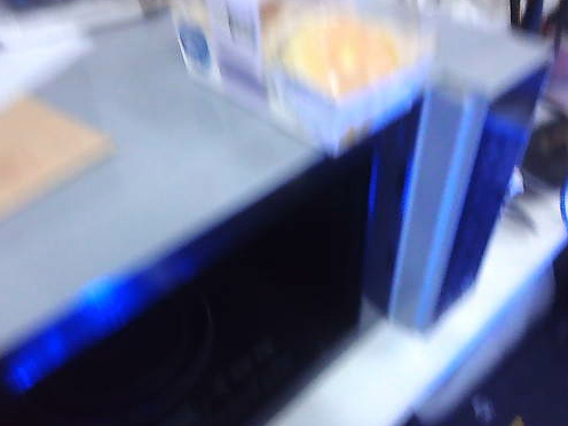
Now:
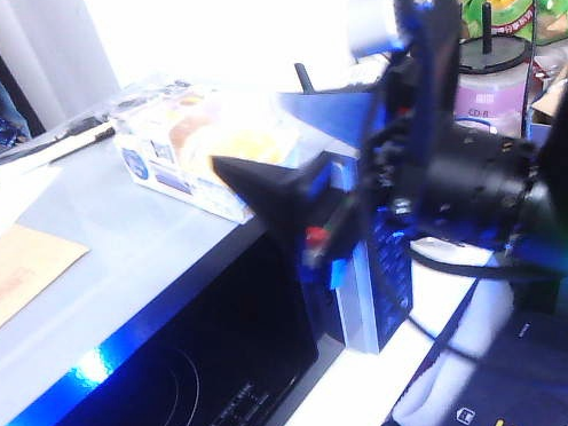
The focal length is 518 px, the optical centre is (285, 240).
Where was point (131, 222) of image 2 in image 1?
[175, 124]
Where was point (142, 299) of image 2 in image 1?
[180, 234]
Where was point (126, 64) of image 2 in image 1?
out of view
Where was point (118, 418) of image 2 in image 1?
[113, 351]
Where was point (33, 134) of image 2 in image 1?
out of view
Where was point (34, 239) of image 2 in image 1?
[45, 122]
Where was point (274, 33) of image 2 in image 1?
out of view
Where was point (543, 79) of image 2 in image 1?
out of view
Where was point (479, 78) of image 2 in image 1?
out of view
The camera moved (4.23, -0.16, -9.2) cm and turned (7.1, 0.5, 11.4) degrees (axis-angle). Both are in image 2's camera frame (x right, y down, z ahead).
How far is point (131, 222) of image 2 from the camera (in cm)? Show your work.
Match in image 1: (175, 124)
Lens distortion: small
Corrected for the turn = (175, 124) rotated by (-7.1, -0.5, -11.4) degrees = (158, 213)
Disparity in x = 158 - 131 = 27 px
Pixels from centre = 158 - 285 = -127 px
Depth = (focal length * move right - pixels from centre * move ahead) / disparity = (518 * 4.23 - (-127) * (-9.2)) / 27 = (2191.14 - 1168.4) / 27 = 1022.74 / 27 = 37.9 cm
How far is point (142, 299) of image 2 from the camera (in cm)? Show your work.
Match in image 1: (180, 234)
Lens distortion: small
Corrected for the turn = (180, 234) rotated by (-7.1, -0.5, -11.4) degrees = (182, 320)
Disparity in x = 182 - 142 = 40 px
Pixels from centre = 182 - 285 = -103 px
Depth = (focal length * move right - pixels from centre * move ahead) / disparity = (518 * 4.23 - (-103) * (-9.2)) / 40 = (2191.14 - 947.6) / 40 = 1243.54 / 40 = 31.1 cm
